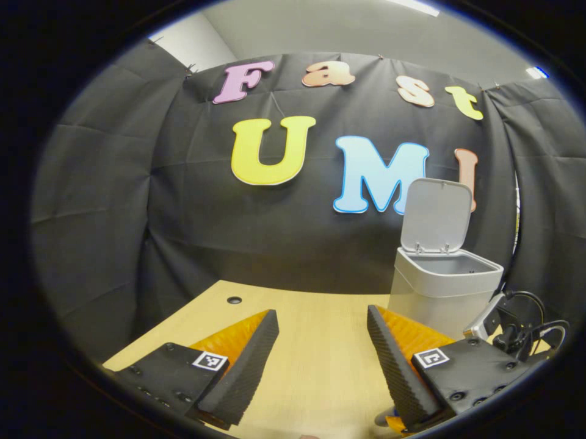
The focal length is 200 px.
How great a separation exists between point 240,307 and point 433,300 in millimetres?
614

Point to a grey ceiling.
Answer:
[357, 30]

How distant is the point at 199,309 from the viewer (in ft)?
1.894

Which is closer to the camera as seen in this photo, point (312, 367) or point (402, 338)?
point (402, 338)

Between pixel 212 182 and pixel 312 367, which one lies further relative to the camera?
pixel 212 182

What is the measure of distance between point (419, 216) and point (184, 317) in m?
0.812

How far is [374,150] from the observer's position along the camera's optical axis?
0.689m

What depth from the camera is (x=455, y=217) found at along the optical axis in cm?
40.9

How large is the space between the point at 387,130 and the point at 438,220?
1.699 ft

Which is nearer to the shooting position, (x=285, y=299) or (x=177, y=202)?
(x=285, y=299)

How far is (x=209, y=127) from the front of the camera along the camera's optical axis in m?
0.817

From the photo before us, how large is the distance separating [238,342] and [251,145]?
2.730 feet

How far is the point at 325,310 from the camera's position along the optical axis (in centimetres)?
62.4

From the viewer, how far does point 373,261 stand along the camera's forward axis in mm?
725

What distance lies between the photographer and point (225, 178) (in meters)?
0.807

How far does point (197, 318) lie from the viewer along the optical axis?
518mm

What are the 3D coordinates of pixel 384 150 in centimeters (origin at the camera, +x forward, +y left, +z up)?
(69.8, -36.7, 33.3)

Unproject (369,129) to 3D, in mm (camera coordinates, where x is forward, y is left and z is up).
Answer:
(704, -310, 442)
